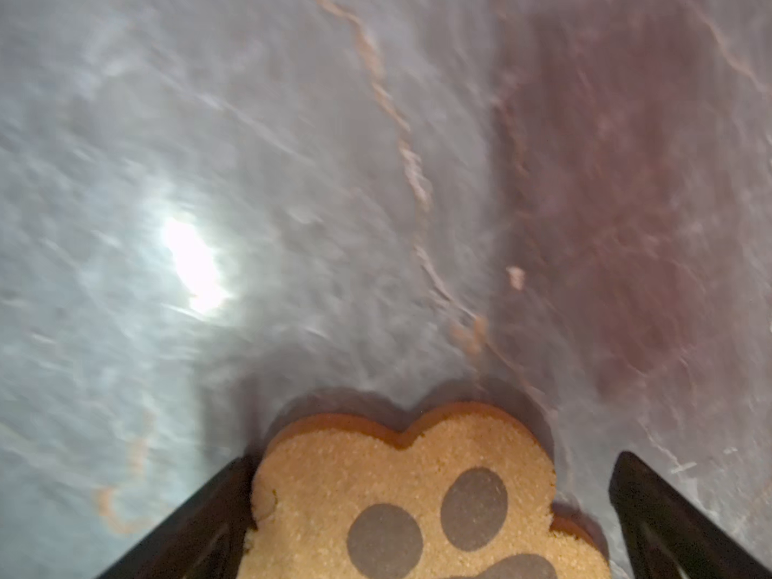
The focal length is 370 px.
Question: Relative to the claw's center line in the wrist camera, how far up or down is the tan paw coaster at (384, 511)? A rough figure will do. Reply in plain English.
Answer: The tool-frame vertical offset from the gripper line to the tan paw coaster at (384, 511) comes out to 1 centimetre down.

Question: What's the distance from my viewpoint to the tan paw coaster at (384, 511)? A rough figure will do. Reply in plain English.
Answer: As far as I can tell, the tan paw coaster at (384, 511) is 10 centimetres from the camera.

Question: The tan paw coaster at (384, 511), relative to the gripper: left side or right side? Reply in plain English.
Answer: Relative to the end effector, the tan paw coaster at (384, 511) falls on the left.

